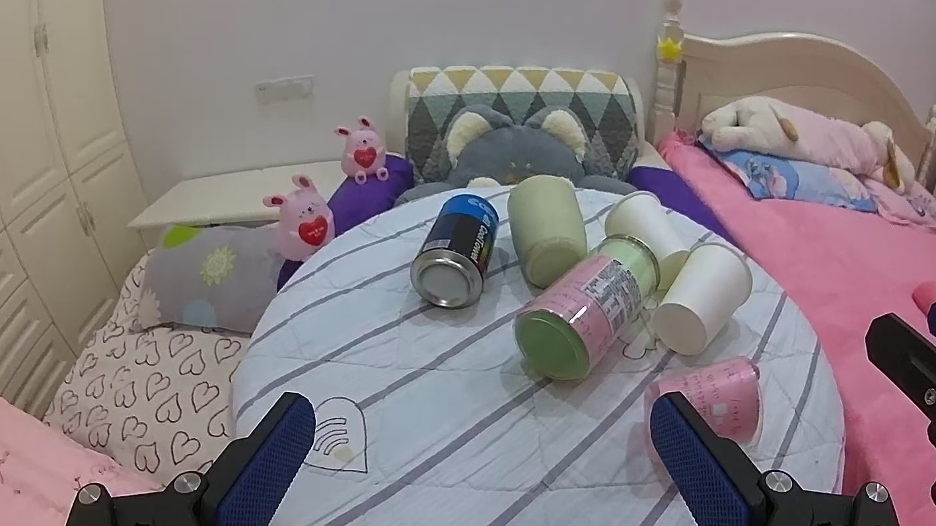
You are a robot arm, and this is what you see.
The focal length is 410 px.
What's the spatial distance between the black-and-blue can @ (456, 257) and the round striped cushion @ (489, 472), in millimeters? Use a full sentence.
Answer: The black-and-blue can @ (456, 257) and the round striped cushion @ (489, 472) sit about 171 mm from each other.
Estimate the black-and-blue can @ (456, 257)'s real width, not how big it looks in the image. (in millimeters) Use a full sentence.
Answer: For the black-and-blue can @ (456, 257), the width is 58 mm.
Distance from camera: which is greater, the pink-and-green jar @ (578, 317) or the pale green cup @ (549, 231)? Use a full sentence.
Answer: Between the pink-and-green jar @ (578, 317) and the pale green cup @ (549, 231), the greater distance from the camera belongs to the pale green cup.
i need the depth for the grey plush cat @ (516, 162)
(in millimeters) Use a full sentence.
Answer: The grey plush cat @ (516, 162) lies at roughly 961 mm from the camera.
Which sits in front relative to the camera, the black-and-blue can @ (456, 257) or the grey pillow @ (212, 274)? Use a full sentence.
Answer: Weighing the black-and-blue can @ (456, 257) against the grey pillow @ (212, 274) for camera distance, the nearer is the black-and-blue can.
